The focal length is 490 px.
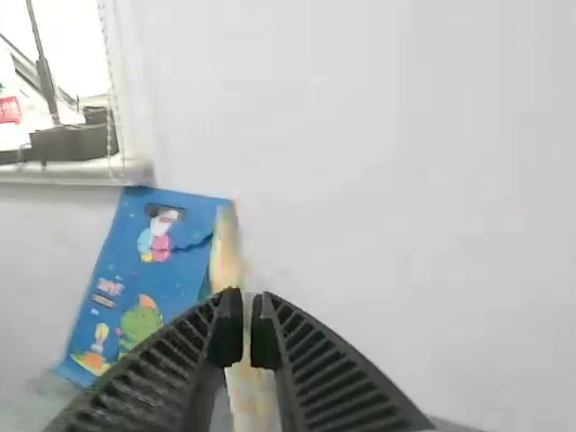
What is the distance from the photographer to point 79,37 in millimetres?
959

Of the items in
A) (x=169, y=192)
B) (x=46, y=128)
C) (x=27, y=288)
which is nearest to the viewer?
(x=169, y=192)

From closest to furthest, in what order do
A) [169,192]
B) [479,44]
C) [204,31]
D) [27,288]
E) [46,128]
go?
[479,44], [204,31], [169,192], [46,128], [27,288]

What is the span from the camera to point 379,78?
46.9 cm

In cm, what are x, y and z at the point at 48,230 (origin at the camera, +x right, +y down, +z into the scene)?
(-41.2, 2.4, 84.2)

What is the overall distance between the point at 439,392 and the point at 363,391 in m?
0.466

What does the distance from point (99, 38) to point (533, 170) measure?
575 millimetres

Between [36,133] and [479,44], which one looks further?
[36,133]

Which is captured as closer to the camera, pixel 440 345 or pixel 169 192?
pixel 440 345

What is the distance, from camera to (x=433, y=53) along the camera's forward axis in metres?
0.437

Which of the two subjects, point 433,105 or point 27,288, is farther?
point 27,288

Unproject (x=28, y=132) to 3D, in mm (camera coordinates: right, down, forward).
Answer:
(-420, -135, 791)

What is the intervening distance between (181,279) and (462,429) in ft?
1.124

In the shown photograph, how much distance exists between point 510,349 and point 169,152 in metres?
0.457

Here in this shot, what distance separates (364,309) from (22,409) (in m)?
0.429

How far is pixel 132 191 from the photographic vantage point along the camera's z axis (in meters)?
0.678

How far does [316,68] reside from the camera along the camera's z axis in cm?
50.2

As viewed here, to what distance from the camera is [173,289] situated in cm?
58.6

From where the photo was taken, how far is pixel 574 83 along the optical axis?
1.262 ft

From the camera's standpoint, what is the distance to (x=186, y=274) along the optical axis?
58.2 centimetres

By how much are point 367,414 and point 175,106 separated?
1.915 feet

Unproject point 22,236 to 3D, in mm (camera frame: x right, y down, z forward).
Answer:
(-484, 37, 893)

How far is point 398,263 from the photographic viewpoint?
500 millimetres
